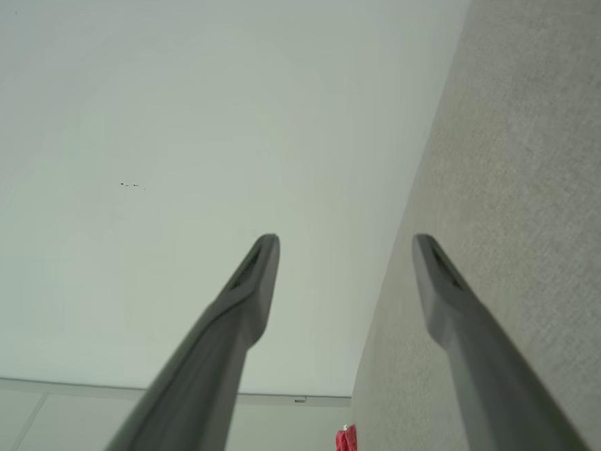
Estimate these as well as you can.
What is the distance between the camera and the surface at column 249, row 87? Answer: Maybe 59.0 centimetres.
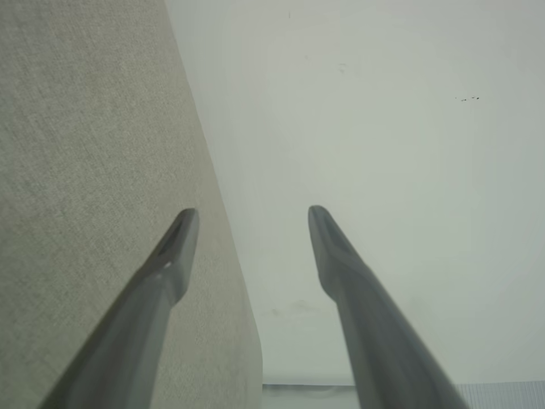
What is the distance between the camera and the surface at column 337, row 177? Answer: Maybe 68.6 centimetres.
